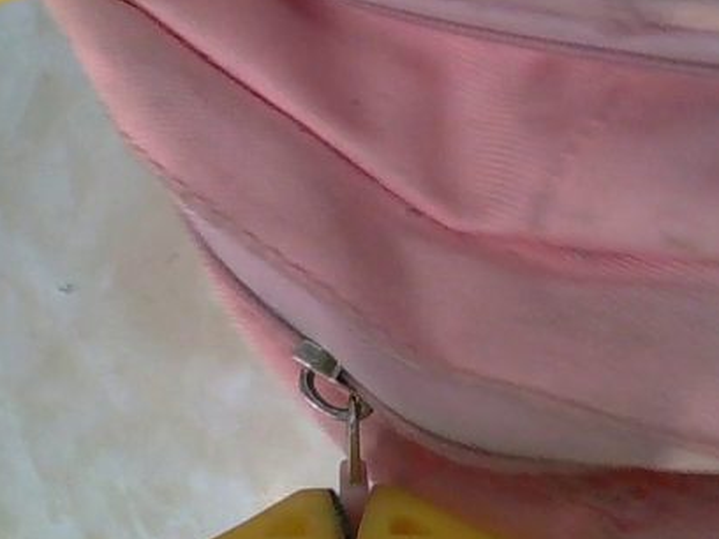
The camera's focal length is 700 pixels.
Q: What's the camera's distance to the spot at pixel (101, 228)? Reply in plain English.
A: Depth: 8.1 in.
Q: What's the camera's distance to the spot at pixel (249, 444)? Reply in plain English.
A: Depth: 6.8 in.
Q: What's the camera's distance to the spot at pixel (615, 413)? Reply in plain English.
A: Depth: 3.1 in.
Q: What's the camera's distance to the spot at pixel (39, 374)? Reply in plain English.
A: Depth: 8.2 in.
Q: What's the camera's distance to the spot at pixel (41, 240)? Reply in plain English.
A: Depth: 8.5 in.
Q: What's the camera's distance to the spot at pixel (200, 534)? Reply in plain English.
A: Depth: 6.9 in.
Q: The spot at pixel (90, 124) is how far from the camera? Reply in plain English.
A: 8.4 in, roughly.
